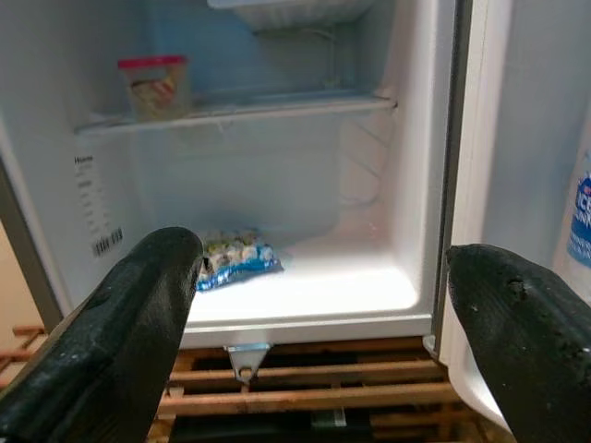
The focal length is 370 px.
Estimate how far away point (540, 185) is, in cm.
19.9
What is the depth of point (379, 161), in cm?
51.0
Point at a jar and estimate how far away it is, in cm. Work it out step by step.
Position in the image: (154, 85)
Opposite edges: (127, 90), (188, 86)
Size in pixels = √((188 − 127)² + (90 − 86)²) = 61 px
True size ≈ 6.7 cm
Distance = focal length × true size ÷ size in pixels = 370 × 6.7 ÷ 61 = 40.6 cm
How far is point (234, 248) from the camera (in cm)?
46.8
